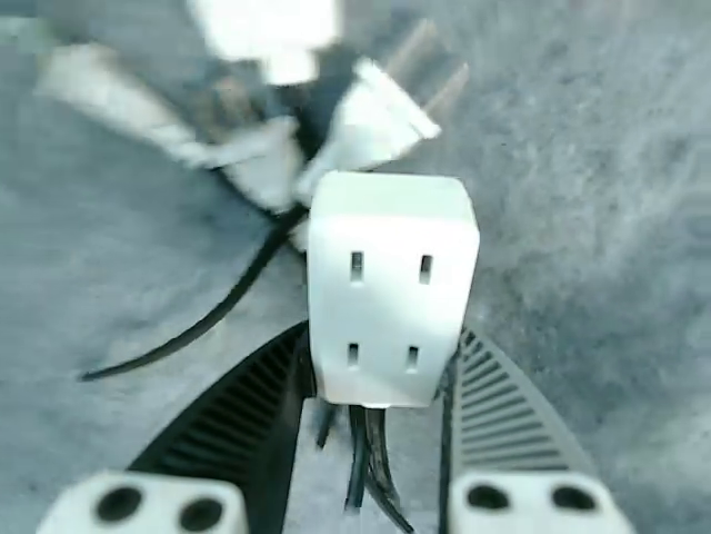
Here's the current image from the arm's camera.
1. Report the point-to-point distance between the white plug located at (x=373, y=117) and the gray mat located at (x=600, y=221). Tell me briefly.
I'd say 0.078 metres.
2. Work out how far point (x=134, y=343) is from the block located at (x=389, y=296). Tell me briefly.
I get 0.121 metres.
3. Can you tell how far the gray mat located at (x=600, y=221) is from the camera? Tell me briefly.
Around 0.158 metres.
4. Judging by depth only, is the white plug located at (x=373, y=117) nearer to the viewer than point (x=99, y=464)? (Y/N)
Y
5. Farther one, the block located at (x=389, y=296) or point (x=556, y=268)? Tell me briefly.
Point (x=556, y=268), it's more distant.
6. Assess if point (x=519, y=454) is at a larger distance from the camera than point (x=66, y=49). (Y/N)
N
